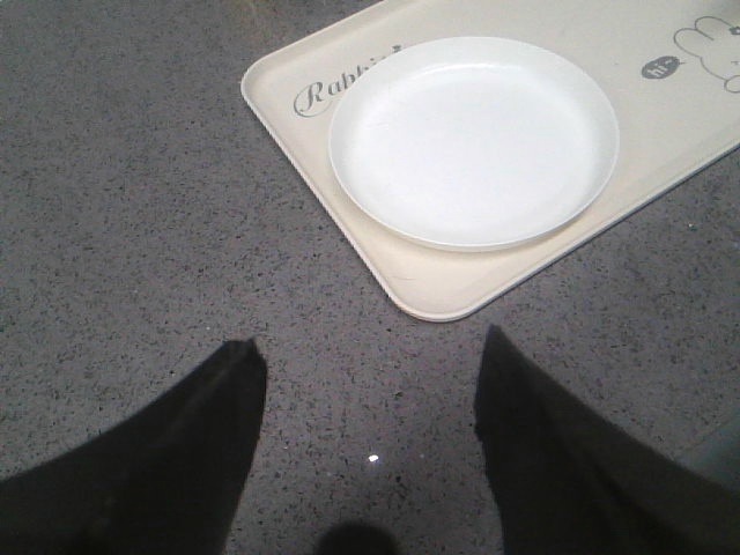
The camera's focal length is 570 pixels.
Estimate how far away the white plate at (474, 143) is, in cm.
35.8
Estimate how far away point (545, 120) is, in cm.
38.6
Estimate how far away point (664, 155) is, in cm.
36.1
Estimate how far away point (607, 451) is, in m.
0.08
